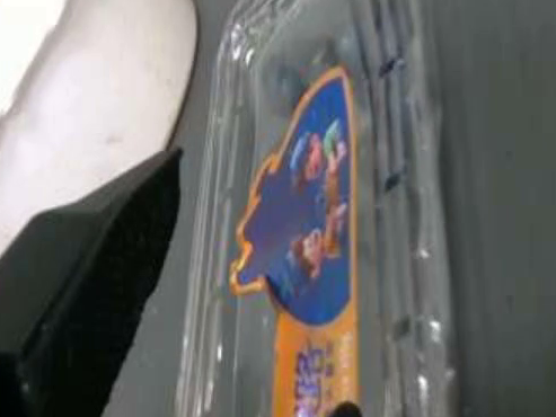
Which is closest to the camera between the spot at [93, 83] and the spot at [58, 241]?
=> The spot at [58, 241].
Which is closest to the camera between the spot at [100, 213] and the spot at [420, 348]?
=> The spot at [100, 213].
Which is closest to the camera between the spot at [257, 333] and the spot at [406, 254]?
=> The spot at [406, 254].
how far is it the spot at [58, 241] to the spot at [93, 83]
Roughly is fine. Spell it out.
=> Nine inches.
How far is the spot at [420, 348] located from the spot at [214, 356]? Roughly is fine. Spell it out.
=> Four inches.
